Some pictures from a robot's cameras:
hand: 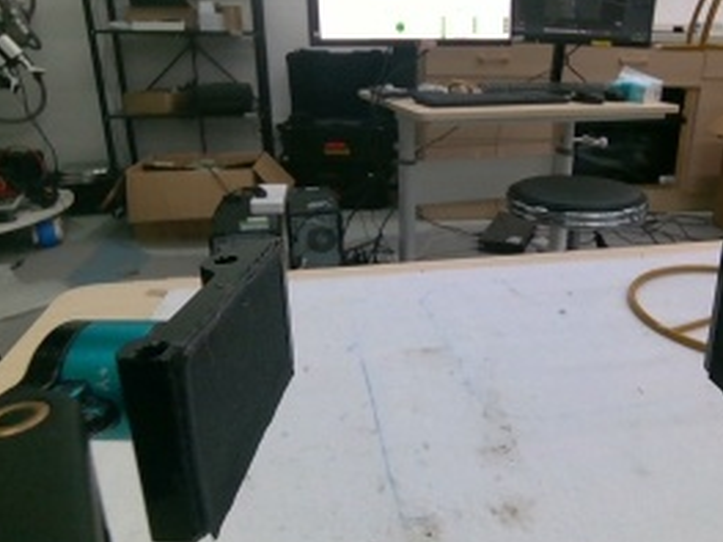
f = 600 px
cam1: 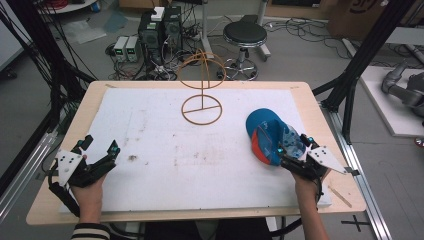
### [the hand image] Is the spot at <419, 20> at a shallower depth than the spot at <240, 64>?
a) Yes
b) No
a

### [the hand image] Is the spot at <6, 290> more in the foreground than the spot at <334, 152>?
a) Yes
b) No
a

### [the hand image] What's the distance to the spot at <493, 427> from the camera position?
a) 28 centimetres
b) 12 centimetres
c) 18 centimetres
a

